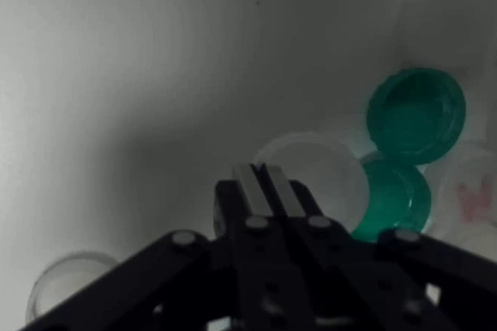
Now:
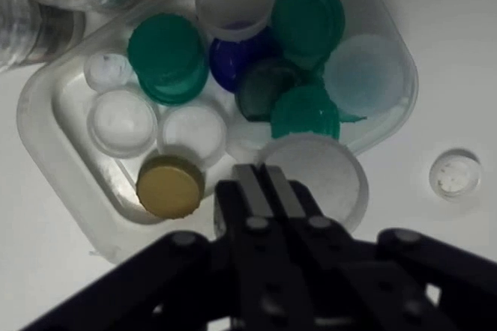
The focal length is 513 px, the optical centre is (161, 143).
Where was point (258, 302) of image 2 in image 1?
on the gripper
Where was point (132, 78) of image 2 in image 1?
out of view
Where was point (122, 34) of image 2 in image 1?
out of view
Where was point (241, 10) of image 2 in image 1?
out of view
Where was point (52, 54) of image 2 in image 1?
out of view
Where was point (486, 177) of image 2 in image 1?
out of view
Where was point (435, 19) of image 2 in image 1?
out of view
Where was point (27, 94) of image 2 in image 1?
out of view
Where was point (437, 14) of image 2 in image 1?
out of view
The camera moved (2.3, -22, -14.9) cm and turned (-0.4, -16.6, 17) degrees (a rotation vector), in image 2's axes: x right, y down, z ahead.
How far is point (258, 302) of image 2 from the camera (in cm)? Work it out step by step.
In image 1: it moves with the camera, so can't triangulate
Depth ≈ 9.2 cm
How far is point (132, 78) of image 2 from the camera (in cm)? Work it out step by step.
In image 1: out of view, so can't triangulate
Depth ≈ 29.5 cm
